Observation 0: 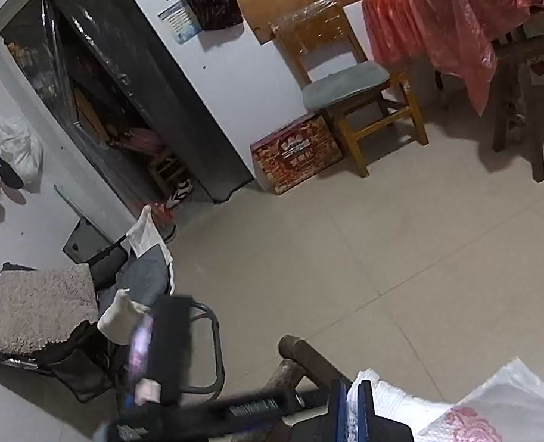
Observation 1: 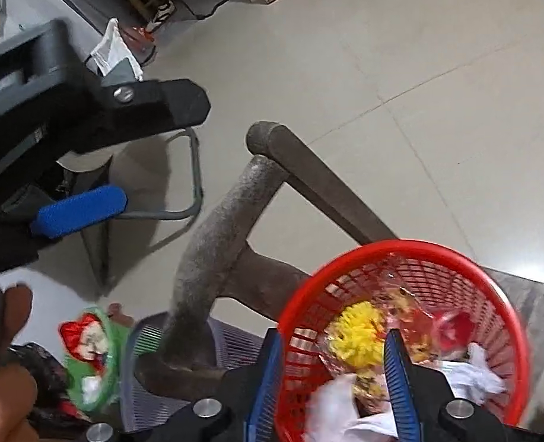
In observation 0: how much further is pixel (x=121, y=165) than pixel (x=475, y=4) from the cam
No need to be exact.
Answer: 1.8 meters.
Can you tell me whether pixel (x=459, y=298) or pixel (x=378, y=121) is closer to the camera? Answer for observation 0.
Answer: Pixel (x=459, y=298).
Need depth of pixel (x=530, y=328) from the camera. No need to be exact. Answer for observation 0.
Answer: 0.7 meters.
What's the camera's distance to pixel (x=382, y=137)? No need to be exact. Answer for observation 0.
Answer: 1.8 meters.
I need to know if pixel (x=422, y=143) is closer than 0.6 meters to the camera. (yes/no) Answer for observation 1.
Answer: No.
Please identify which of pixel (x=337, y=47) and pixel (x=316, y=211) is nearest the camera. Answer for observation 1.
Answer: Pixel (x=316, y=211).
